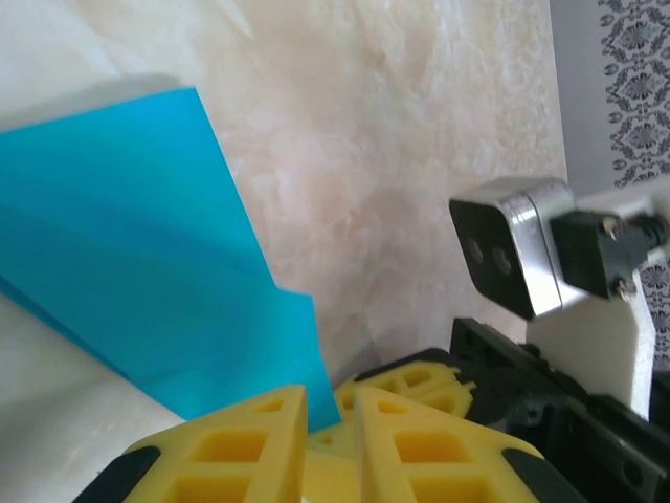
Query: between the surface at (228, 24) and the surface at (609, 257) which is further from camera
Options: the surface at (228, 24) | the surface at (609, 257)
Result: the surface at (228, 24)
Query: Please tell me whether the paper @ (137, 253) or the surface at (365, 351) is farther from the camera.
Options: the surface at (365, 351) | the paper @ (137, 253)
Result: the surface at (365, 351)
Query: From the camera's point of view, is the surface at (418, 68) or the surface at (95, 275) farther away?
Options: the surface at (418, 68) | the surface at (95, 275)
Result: the surface at (418, 68)
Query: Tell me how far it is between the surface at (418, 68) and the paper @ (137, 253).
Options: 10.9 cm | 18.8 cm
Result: 18.8 cm
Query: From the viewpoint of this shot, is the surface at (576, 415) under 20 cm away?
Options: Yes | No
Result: Yes
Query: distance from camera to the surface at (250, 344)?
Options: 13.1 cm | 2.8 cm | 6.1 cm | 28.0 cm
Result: 13.1 cm
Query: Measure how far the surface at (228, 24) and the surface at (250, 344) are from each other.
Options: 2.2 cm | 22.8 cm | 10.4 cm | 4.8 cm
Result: 10.4 cm
